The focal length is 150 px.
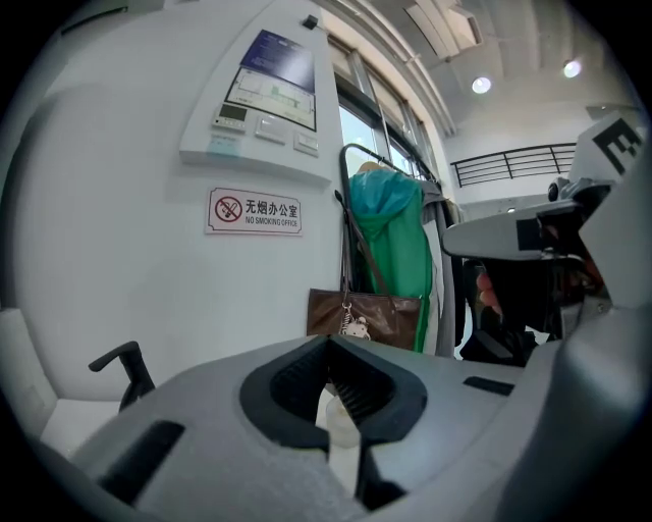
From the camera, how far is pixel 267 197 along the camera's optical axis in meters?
0.382

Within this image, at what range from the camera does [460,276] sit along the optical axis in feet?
1.620

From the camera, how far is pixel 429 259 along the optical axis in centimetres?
45.5

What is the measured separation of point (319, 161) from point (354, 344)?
0.499m

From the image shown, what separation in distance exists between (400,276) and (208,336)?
0.591 meters

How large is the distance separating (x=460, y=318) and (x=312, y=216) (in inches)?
27.81

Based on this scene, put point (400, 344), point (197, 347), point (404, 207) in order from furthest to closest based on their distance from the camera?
point (404, 207) > point (400, 344) > point (197, 347)

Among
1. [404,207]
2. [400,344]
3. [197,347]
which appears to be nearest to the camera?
[197,347]

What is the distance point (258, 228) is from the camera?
0.369 metres

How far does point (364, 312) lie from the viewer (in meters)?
0.428

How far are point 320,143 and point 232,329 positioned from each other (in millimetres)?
606

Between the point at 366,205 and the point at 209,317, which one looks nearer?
the point at 209,317

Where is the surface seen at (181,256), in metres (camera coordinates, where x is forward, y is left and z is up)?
(0.262, 0.310, 0.008)

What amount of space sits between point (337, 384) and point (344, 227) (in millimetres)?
455

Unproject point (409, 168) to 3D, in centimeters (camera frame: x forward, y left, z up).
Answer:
(183.4, -118.8, 129.5)

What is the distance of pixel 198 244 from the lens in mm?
284

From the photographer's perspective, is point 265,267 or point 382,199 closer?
point 265,267

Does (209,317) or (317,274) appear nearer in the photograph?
(209,317)

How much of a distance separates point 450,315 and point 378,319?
0.868 ft

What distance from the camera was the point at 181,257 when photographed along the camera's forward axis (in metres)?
0.262

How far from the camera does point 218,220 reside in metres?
0.310

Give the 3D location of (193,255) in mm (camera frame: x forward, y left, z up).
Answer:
(277, 289, 10)

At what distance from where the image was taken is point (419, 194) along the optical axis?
478mm
